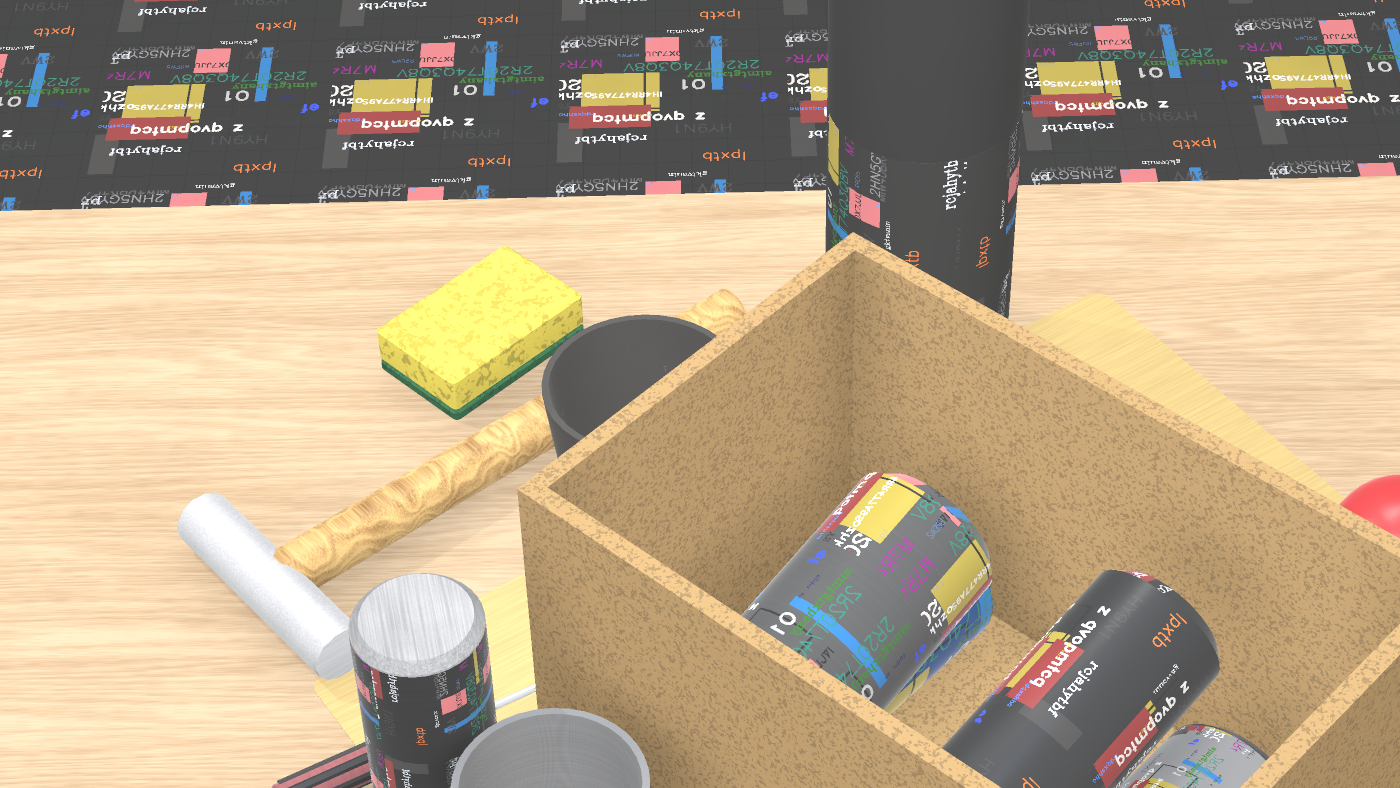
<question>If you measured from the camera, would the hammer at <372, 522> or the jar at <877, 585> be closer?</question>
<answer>The jar</answer>
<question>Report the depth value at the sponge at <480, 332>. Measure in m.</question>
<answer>Approximately 1.4 metres</answer>
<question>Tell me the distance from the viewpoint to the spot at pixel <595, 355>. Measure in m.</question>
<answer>Approximately 1.3 metres</answer>
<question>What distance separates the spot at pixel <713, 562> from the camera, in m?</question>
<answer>Approximately 1.3 metres</answer>
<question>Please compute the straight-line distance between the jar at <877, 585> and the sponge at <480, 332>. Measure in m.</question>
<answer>Approximately 0.3 metres</answer>
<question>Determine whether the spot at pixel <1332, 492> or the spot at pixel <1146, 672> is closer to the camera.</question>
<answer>The spot at pixel <1146, 672></answer>
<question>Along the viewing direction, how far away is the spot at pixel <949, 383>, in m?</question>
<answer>Approximately 1.2 metres</answer>
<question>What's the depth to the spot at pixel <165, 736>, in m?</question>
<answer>Approximately 1.3 metres</answer>
